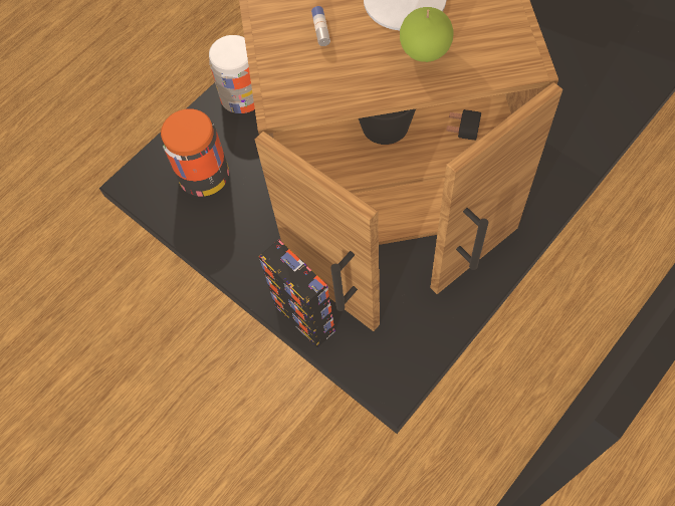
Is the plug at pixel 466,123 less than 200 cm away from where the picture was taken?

Yes

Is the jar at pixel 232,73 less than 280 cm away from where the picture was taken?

Yes

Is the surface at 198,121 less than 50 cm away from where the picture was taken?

No

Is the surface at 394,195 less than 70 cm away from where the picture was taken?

No

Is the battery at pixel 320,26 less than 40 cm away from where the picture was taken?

No

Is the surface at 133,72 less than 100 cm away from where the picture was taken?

No

